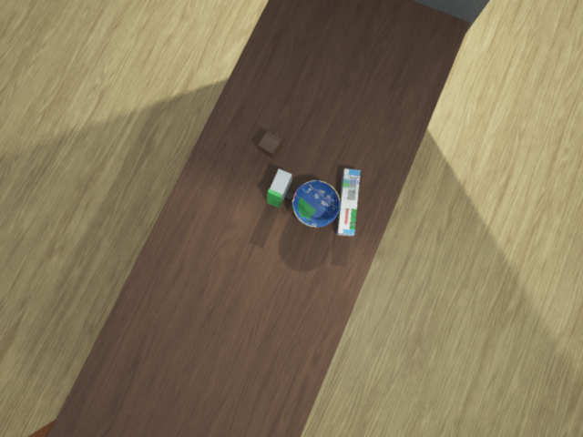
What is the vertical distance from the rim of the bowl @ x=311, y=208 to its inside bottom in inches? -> 2.7
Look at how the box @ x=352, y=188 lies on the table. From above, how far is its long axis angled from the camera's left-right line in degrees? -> 83
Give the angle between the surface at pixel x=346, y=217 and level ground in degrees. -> 0
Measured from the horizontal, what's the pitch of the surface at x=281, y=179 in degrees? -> 1
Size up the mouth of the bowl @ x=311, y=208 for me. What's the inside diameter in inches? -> 5.5
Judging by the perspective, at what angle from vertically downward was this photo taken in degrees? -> 8
